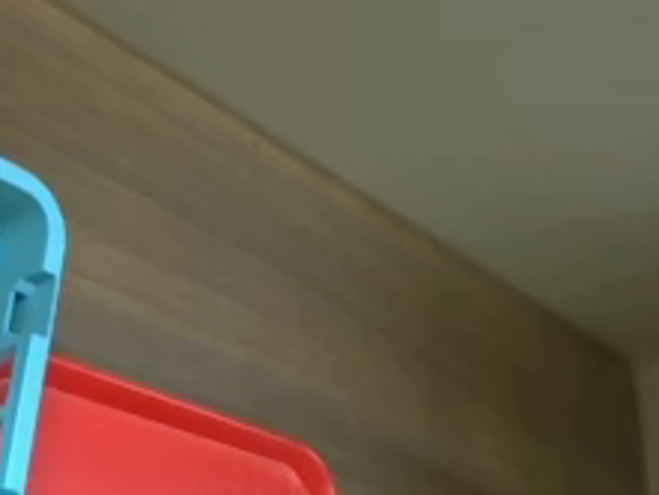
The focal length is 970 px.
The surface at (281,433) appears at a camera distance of 25.2 in.
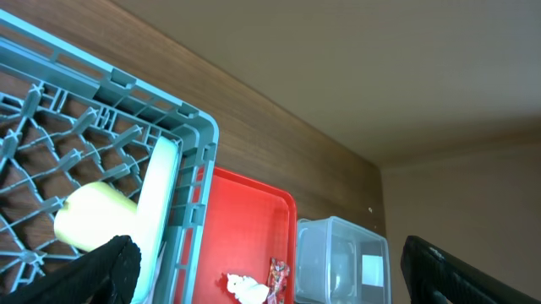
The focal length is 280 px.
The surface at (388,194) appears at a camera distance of 41.9 in.
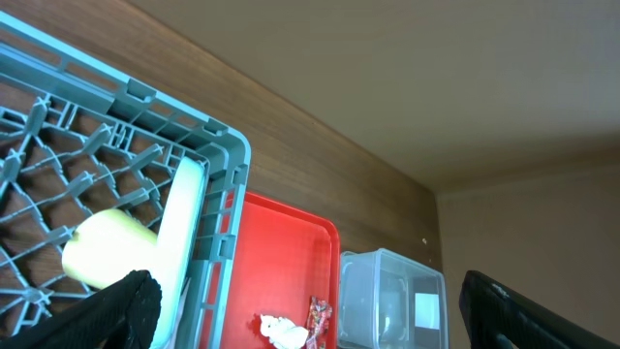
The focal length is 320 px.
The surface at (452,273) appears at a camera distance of 39.5 in.
